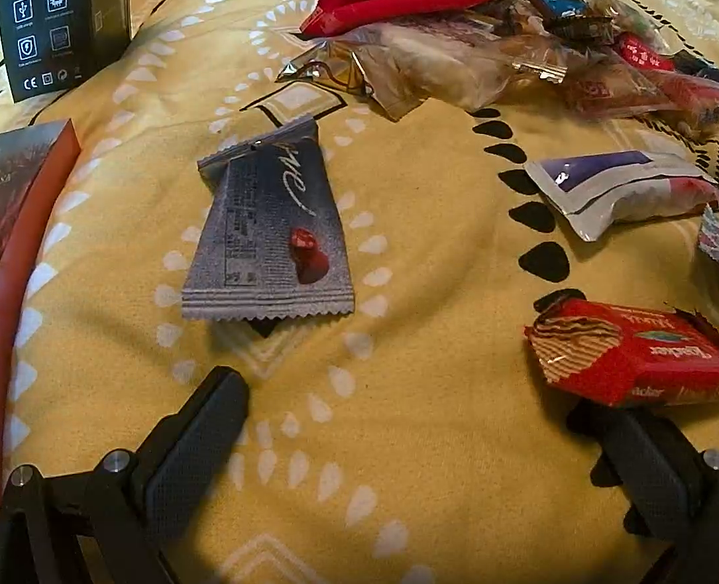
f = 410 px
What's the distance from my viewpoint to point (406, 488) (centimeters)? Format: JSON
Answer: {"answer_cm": 8.6}
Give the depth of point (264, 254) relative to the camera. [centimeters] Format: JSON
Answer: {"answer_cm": 11.3}
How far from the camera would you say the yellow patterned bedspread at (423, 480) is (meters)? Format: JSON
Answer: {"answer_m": 0.087}
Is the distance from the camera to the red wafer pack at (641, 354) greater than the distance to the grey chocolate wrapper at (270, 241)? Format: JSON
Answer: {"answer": false}
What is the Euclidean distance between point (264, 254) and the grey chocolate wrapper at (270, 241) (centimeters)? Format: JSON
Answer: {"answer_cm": 0.5}
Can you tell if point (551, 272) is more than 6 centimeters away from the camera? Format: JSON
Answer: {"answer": true}
